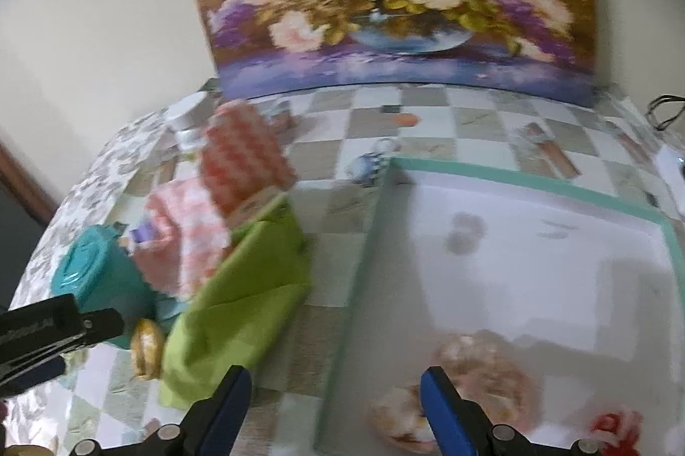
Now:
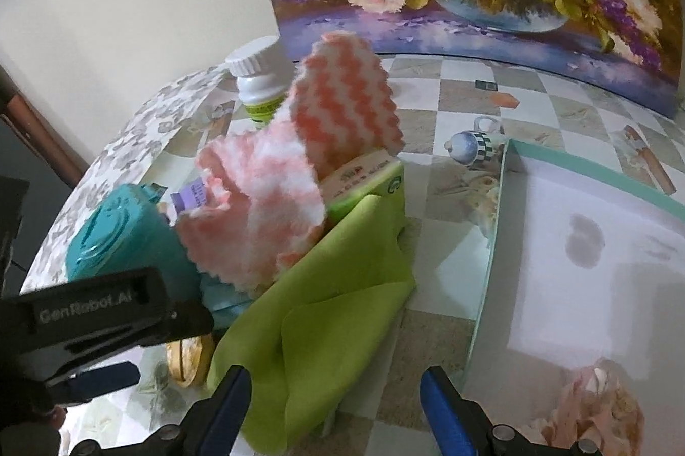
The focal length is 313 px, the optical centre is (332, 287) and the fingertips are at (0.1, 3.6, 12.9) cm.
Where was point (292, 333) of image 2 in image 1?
[212, 330]
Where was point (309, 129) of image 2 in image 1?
[219, 177]
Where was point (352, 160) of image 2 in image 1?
[251, 196]
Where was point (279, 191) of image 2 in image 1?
[200, 225]
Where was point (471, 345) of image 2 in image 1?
[351, 329]
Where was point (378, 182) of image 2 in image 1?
[267, 211]
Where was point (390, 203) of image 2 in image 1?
[280, 225]
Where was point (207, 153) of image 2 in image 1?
[153, 198]
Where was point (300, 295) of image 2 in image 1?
[215, 298]
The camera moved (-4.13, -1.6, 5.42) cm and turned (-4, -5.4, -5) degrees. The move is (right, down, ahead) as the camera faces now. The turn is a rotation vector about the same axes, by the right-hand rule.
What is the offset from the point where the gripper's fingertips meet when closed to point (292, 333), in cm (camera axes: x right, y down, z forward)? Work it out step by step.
In image 1: (212, 330)
Lens distortion: too large to triangulate
Depth ≈ 14.5 cm
Right of the camera = (x - centre x) · depth / focal length = (292 - 332) · 14.5 / 313 = -1.9 cm
Down from the camera = (y - centre y) · depth / focal length = (333 - 287) · 14.5 / 313 = 2.1 cm
Offset = (right, down, depth) - fingertips = (-1.9, 2.1, 14.5) - (0.1, 3.6, 12.9) = (-2.0, -1.5, 1.6) cm
Would the fingertips close on that exact spot? no
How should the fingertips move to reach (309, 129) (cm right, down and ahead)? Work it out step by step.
In image 1: (219, 177)
Lens distortion: too large to triangulate
Depth ≈ 13.3 cm
Right of the camera ≈ -1.1 cm
Down from the camera ≈ -7.5 cm
Offset = (right, down, depth) - fingertips = (-1.1, -7.5, 13.3) - (0.1, 3.6, 12.9) = (-1.2, -11.1, 0.4) cm
Would the fingertips close on that exact spot? no
